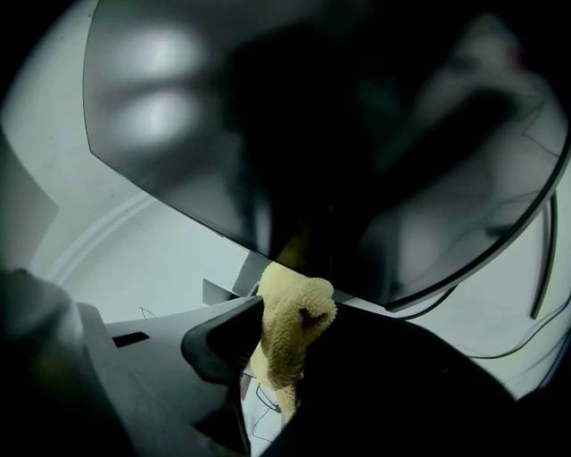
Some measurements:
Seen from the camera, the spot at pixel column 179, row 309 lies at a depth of 3.9 ft.
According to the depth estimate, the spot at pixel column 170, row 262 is 4.8 ft from the camera.
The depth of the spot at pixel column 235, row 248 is 7.0 ft.
